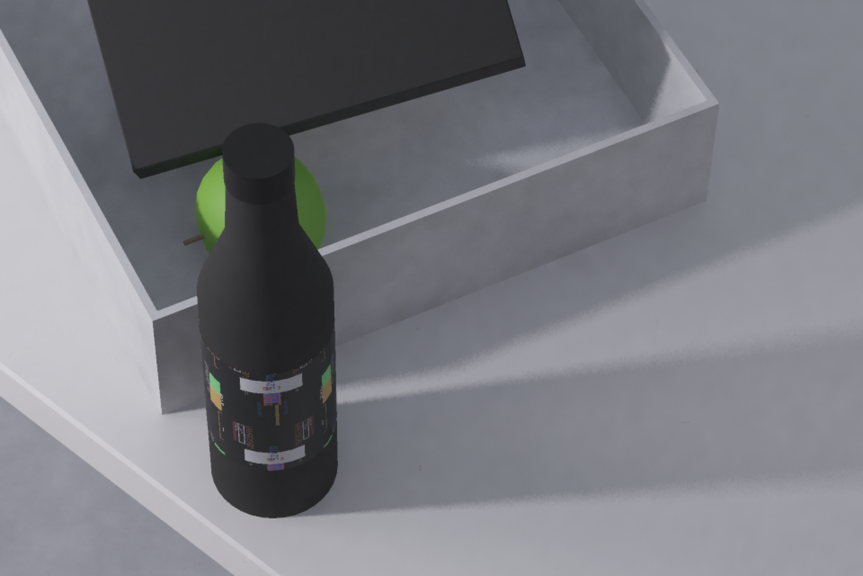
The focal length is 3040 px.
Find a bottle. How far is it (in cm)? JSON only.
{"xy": [267, 337], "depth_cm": 130.9}
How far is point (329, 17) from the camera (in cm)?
147.4
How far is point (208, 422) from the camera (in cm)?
139.6
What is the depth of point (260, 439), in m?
1.37
